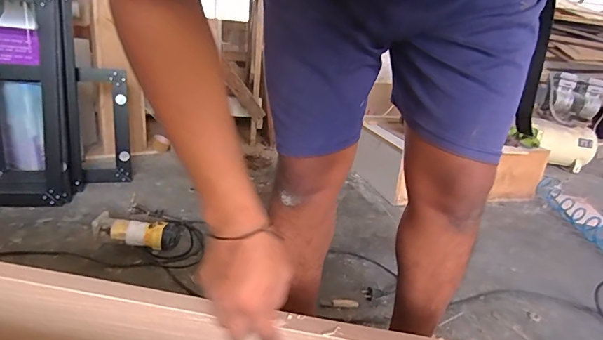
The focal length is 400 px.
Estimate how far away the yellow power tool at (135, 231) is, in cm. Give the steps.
Opposite edges: (91, 223), (180, 239)
True size across the line of sight ≈ 25.2 cm
Size in pixels = √((180 - 91)² + (239 - 223)²) = 90 px
Depth = focal length × true size / size in pixels = 400 × 25.2 / 90 = 112.0 cm
